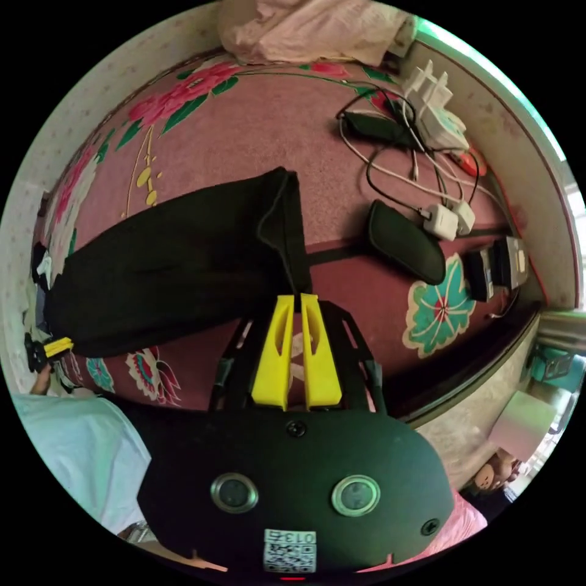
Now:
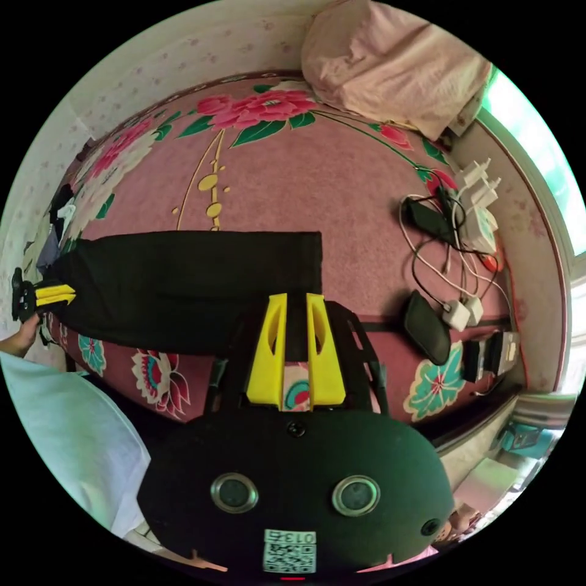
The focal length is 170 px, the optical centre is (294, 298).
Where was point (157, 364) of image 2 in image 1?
[144, 359]
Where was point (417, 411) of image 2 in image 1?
[423, 345]
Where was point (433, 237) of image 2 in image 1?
[386, 143]
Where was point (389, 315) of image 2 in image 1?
[350, 236]
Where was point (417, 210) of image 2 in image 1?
[358, 119]
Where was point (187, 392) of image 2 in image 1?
[174, 377]
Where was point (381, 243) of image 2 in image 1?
[324, 163]
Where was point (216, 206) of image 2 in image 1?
[152, 193]
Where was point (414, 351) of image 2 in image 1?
[398, 273]
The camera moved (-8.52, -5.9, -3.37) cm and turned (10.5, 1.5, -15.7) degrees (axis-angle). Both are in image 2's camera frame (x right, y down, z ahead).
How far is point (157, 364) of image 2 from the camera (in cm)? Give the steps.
Match in image 1: (144, 359)
Lens distortion: too large to triangulate
Estimated depth ≈ 30.4 cm
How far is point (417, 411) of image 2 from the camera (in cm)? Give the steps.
Match in image 1: (423, 345)
Lens distortion: too large to triangulate
Estimated depth ≈ 29.6 cm
